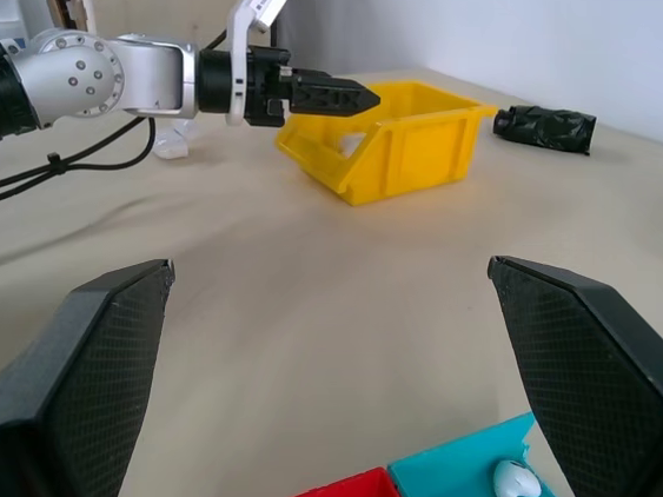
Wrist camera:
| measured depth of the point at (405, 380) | 263 millimeters |
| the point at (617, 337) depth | 67 millimeters |
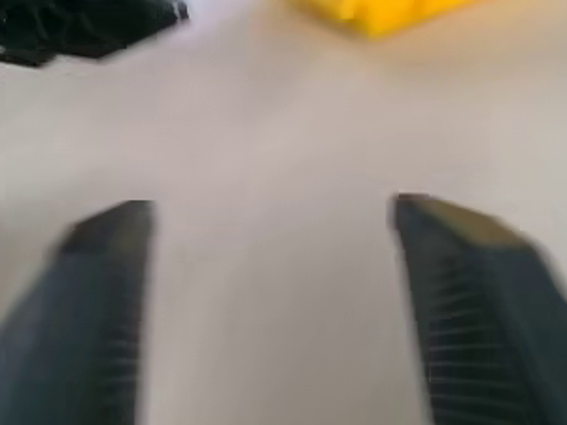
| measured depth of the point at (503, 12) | 415 millimeters |
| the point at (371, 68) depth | 382 millimeters |
